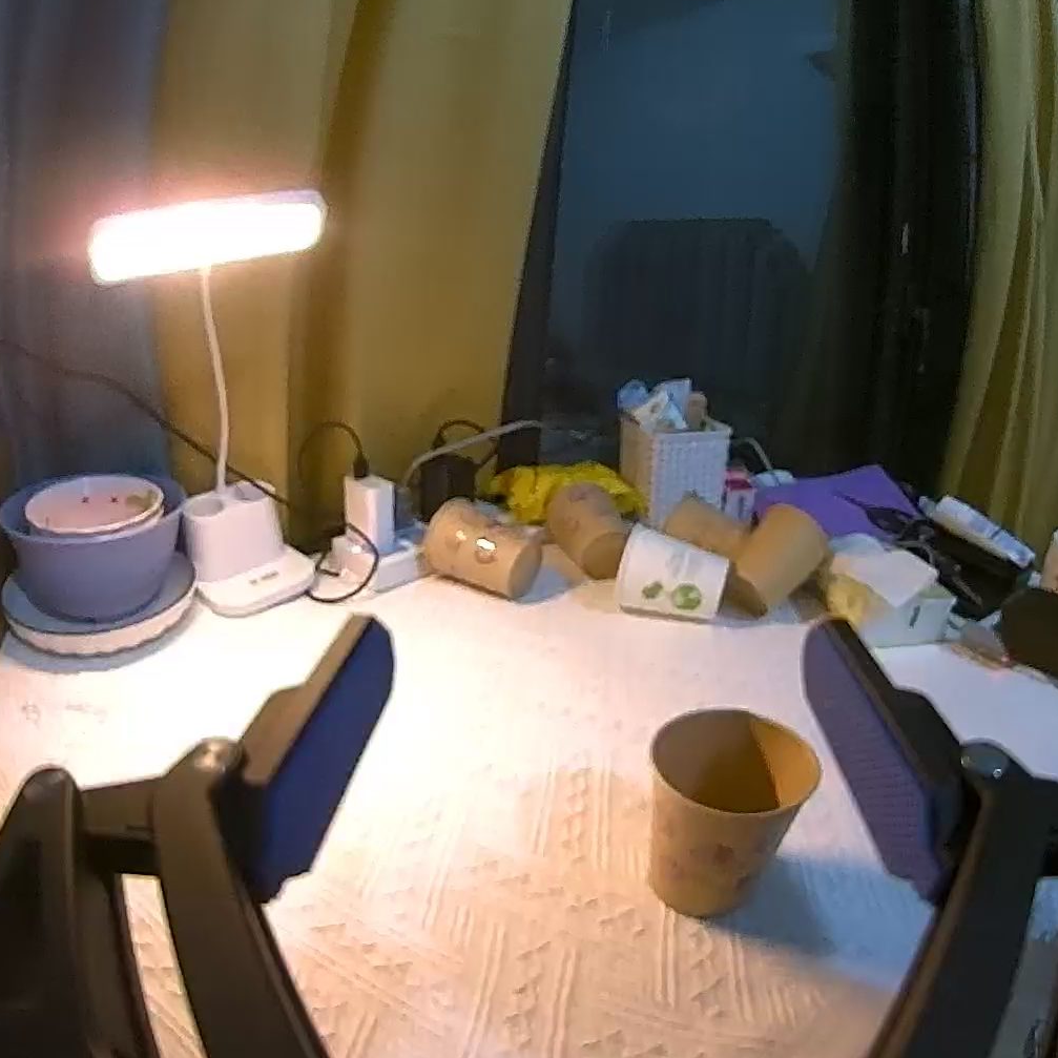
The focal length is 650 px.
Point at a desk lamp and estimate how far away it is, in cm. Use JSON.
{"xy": [232, 533], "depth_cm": 46.9}
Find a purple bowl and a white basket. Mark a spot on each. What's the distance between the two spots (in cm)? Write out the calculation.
Purple bowl: pixel (75, 576), depth ≈ 33.2 cm
White basket: pixel (670, 467), depth ≈ 66.7 cm
Gap in the image plane ≈ 44.4 cm
Depth gap = 66.7 - 33.2 = 33.5 cm
Distance = sqrt(gap in the image plane^2 + depth gap^2) = sqrt(44.4^2 + 33.5^2) = 55.6 cm
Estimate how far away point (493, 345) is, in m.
0.622
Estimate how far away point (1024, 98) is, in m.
0.868
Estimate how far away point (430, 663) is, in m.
0.428
